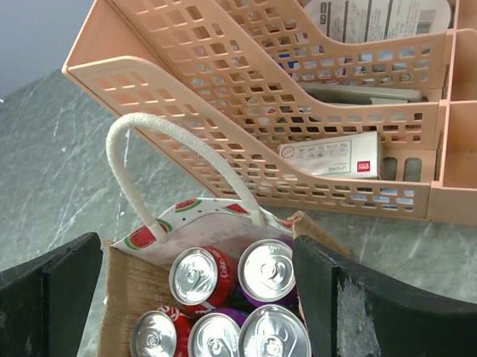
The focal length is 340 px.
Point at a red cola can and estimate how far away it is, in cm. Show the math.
Position in the image: (204, 272)
Opposite edges: (173, 263), (231, 295)
Apparent span = sqrt((231 - 173)^2 + (295 - 263)^2) = 66 px
True span ≈ 6.5 cm
Distance from the camera = focal length * true span / apparent span = 340 * 6.5 / 66 = 33.5 cm
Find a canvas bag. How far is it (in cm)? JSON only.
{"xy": [229, 225], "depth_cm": 33.7}
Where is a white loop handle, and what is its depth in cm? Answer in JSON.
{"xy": [129, 121], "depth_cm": 23.5}
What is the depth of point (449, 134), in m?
0.330
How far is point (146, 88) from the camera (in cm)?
25.4
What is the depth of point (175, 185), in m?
0.526
